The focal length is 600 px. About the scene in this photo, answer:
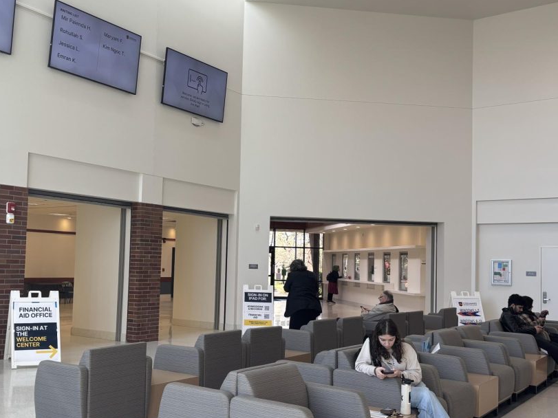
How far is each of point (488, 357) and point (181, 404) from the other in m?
4.25

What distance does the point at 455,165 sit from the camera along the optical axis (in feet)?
45.5

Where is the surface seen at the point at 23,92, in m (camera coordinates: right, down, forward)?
(-3.58, -1.63, 8.27)

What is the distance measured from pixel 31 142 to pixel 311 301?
4880 millimetres

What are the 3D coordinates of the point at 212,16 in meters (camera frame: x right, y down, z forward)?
(-1.31, -3.77, 11.94)

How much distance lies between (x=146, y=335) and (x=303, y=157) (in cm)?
513

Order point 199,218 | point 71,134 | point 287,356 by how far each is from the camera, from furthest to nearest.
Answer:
point 199,218
point 71,134
point 287,356

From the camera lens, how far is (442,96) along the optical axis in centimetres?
1391

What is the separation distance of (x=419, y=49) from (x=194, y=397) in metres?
11.6

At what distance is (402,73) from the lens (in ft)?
45.1

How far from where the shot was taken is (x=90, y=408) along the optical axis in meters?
4.52

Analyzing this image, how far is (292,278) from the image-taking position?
981 centimetres

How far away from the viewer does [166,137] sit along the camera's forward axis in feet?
35.2

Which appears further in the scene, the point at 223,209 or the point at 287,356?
the point at 223,209

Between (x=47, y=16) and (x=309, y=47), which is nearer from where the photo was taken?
(x=47, y=16)

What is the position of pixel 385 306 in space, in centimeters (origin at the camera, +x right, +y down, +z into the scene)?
(163, 151, 942)

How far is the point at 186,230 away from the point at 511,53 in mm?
8075

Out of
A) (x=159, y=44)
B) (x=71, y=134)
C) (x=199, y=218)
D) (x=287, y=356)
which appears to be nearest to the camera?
(x=287, y=356)

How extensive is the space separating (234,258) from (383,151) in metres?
4.06

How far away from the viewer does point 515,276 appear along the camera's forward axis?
13.6 metres

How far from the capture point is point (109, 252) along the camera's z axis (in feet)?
34.4

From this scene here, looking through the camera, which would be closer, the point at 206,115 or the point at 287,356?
the point at 287,356

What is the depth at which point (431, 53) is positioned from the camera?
1390cm
